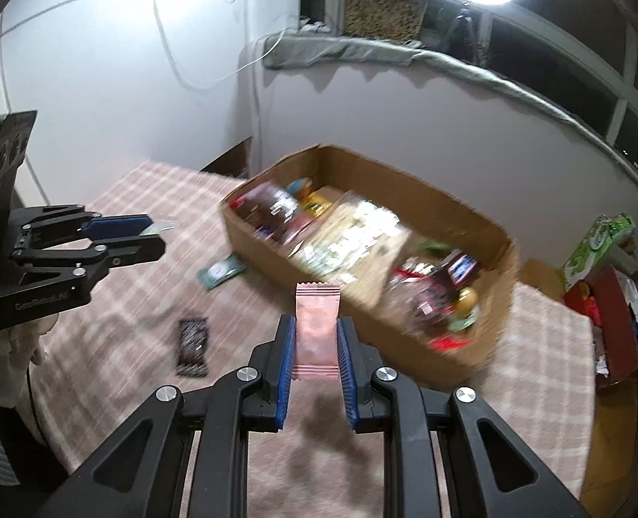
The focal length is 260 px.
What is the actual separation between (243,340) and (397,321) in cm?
12.9

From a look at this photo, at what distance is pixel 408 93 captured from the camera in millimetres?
509

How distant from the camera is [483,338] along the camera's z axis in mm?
172

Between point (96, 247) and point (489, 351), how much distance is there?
256mm

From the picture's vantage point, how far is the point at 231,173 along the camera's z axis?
0.842 meters

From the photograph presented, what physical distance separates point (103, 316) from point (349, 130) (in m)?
0.670

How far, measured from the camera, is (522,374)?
0.607 ft

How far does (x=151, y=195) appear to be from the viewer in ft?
1.117

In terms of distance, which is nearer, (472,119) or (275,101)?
(472,119)

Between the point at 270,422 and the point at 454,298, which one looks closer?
the point at 270,422

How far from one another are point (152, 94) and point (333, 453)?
0.635 meters

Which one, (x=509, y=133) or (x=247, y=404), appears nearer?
(x=247, y=404)

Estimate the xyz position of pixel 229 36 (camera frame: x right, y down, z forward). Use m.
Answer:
(-0.227, -0.576, 0.472)

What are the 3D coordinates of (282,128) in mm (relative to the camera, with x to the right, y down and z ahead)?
(-107, -390, 716)

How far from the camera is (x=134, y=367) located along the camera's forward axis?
17.8cm

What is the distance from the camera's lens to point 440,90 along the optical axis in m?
0.469

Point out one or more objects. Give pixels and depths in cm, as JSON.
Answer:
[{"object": "pink wrapper", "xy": [316, 329], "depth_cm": 11.9}, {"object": "dark patterned wrapper", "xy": [191, 348], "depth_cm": 19.3}, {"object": "green packet", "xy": [220, 270], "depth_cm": 25.1}]

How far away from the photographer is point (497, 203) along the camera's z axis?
0.588 metres
